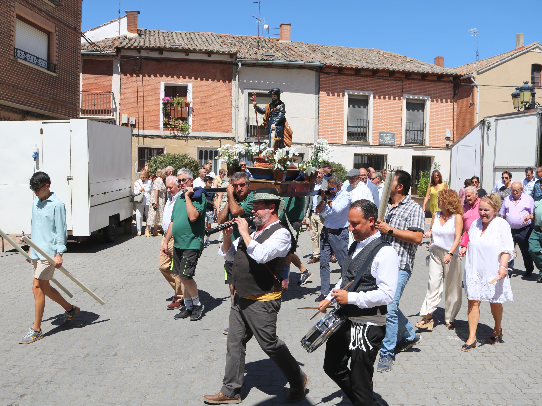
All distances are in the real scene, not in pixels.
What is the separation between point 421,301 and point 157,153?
17.1 meters

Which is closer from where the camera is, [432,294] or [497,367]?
[497,367]

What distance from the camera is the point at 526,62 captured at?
26072 millimetres

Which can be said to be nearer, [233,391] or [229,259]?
[233,391]

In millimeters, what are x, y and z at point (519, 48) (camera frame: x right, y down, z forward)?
(13996, -8721, 27235)

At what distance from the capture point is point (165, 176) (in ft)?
43.4

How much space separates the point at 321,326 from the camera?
3.50m

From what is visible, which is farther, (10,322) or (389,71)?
(389,71)

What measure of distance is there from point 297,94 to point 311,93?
0.75 meters

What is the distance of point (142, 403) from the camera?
388 cm

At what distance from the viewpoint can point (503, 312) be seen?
22.3 feet

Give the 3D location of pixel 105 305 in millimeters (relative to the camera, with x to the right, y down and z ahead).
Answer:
(-2365, 1473, 6745)

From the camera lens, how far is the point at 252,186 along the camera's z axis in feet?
19.2

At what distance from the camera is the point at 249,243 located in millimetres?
3798

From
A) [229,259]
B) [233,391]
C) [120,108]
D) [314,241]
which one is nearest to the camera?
[233,391]

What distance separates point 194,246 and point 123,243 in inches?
276

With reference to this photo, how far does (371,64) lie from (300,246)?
14.8 meters

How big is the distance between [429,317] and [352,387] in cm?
284

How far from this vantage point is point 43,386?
13.7ft

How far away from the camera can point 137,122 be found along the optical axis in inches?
854

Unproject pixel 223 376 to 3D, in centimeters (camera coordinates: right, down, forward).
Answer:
(-45, 164, 447)

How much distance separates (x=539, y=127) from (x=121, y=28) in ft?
63.7

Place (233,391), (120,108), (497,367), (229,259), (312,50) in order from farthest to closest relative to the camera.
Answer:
(312,50)
(120,108)
(229,259)
(497,367)
(233,391)
